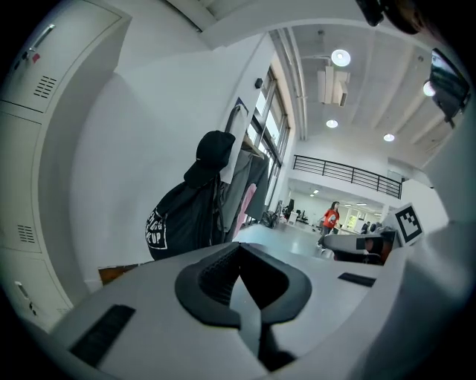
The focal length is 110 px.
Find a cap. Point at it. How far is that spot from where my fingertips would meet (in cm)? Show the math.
Where the fingertips would meet: pixel (245, 240), depth ≈ 11.0 cm
Cap: pixel (213, 149), depth ≈ 38.1 cm
Ahead = object depth - fingertip depth = 38.1 - 11.0 = 27.1 cm
Right of the fingertips ≈ -9.4 cm
Down from the fingertips ≈ -19.5 cm
Total distance = √(ahead² + right² + down²) = √(27.1² + (-9.4)² + (-19.5)²) = 34.7 cm
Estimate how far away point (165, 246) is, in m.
0.32
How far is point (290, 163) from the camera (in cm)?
503.5
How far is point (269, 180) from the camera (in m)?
3.85
